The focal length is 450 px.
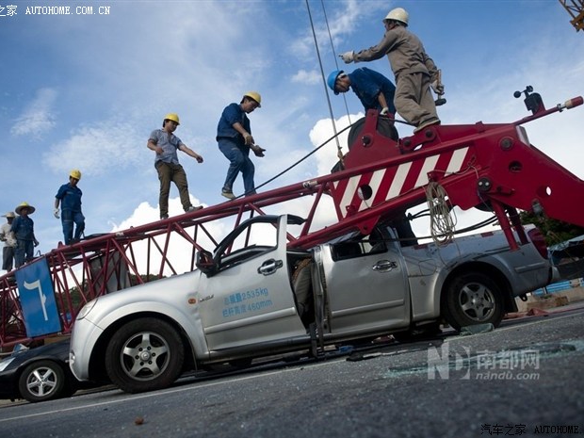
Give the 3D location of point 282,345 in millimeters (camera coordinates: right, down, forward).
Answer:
(-95, 1215, 4337)

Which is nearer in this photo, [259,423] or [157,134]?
[259,423]

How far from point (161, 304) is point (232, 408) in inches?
97.3

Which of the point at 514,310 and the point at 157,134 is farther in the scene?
the point at 157,134

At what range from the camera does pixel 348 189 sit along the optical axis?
4.83 metres

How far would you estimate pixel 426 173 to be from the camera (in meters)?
4.45

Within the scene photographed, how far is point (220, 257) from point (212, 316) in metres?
0.60

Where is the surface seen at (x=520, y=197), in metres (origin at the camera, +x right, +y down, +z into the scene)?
(2.09, -0.20, 4.10)

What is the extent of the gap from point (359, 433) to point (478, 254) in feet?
14.2

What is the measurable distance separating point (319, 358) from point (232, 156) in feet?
10.1

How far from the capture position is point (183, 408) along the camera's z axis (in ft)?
7.86

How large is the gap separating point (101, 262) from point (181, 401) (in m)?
4.57

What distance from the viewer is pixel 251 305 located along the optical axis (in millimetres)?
4383

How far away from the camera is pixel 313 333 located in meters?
4.30

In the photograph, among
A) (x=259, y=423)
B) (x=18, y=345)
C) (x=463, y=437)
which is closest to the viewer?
(x=463, y=437)

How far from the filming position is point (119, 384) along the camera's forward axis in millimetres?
4131

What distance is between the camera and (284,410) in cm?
179

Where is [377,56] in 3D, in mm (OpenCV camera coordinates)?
(958, -1830, 5047)

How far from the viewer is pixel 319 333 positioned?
4.37m

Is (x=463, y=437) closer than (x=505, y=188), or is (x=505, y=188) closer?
(x=463, y=437)

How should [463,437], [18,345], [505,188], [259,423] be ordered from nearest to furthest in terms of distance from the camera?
[463,437]
[259,423]
[505,188]
[18,345]

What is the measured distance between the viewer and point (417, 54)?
4969 millimetres

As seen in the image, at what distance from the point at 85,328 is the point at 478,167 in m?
4.06
